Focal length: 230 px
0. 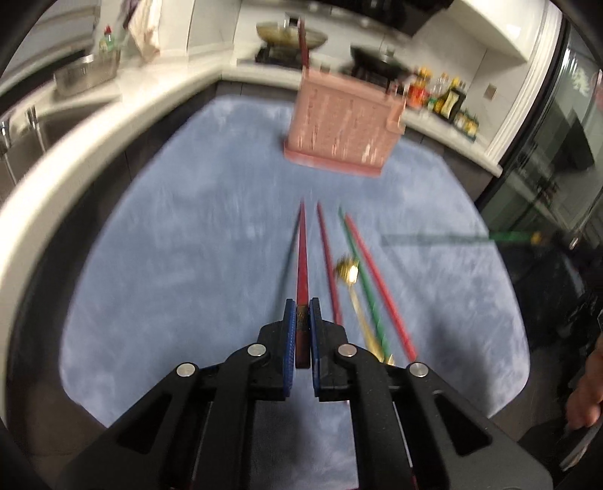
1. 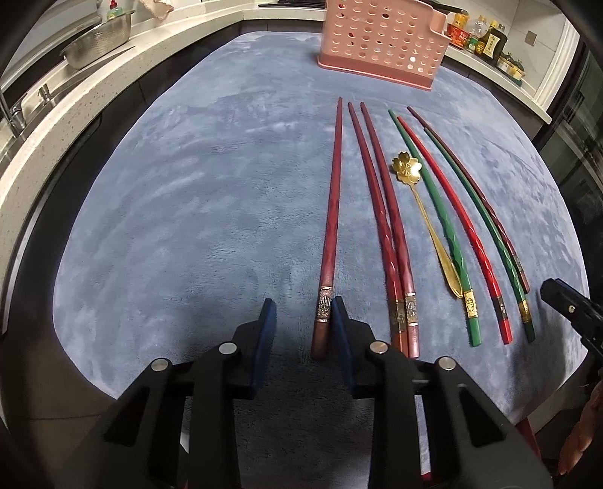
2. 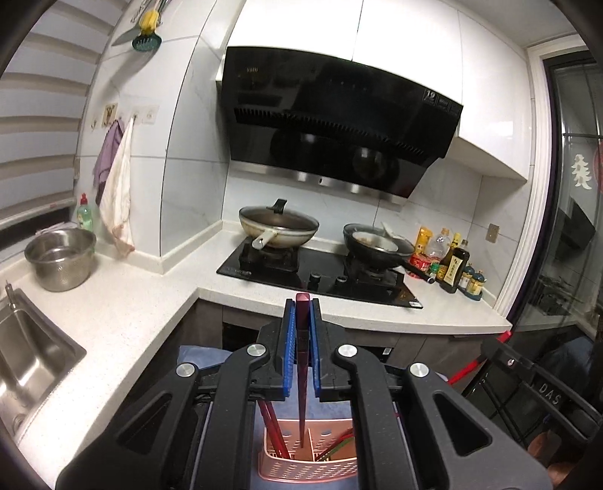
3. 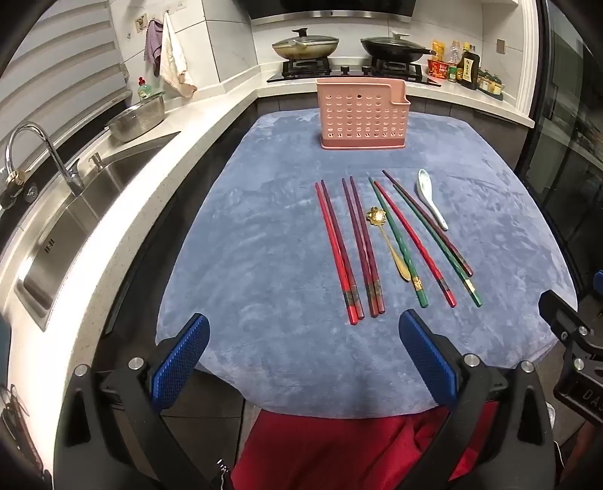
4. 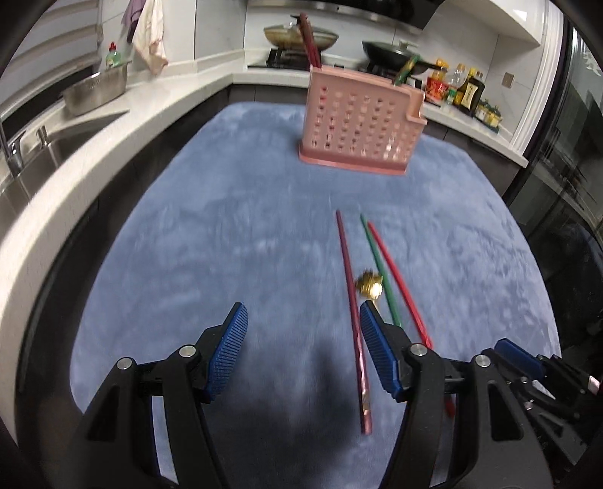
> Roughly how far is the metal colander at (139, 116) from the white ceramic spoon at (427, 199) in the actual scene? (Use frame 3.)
That's roughly 88.5 centimetres.
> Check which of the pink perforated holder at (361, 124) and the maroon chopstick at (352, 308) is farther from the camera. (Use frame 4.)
the pink perforated holder
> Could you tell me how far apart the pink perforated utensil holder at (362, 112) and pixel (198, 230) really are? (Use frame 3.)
36.6 centimetres
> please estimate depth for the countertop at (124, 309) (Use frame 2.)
I'd say 43.4 centimetres.
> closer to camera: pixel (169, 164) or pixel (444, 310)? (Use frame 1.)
It's pixel (444, 310).
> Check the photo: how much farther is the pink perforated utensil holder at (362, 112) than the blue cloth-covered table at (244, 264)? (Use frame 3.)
I'd say 8.1 centimetres.
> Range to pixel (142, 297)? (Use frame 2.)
It's roughly 50.3 centimetres from the lens.
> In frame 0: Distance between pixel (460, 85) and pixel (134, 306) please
About 146.2 centimetres, straight-line.
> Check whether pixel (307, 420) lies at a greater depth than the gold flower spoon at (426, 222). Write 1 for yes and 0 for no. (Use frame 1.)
0
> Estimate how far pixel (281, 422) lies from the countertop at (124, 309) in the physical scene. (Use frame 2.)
Close to 46.4 centimetres.
